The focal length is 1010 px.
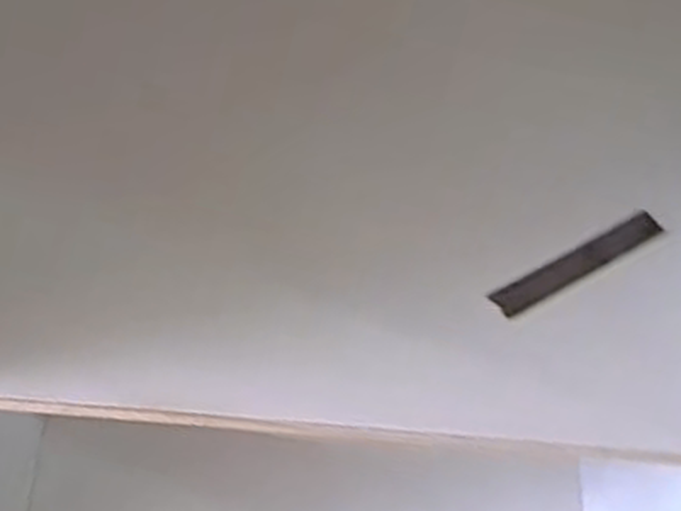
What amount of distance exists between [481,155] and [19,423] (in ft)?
1.817

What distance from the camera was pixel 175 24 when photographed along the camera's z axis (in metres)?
0.790

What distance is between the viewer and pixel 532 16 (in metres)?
0.823

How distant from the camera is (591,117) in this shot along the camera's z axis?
83.3cm

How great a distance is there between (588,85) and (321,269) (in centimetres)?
26.1

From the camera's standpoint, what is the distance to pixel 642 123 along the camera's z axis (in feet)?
2.694

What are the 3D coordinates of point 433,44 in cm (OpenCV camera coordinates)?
(7.5, -17.2, 83.7)

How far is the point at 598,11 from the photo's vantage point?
811 mm

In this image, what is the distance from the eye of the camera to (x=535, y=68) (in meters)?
0.834

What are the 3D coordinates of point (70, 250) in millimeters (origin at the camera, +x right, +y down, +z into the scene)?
(-207, -4, 759)

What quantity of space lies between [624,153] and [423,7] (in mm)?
198

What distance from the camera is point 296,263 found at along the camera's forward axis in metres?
0.853

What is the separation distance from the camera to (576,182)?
846mm

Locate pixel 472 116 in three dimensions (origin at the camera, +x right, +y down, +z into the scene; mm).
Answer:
(108, -116, 852)

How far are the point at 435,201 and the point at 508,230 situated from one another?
6.6 centimetres

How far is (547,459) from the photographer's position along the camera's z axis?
1.148 metres

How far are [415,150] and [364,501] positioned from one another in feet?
1.631

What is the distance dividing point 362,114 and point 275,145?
0.251 ft
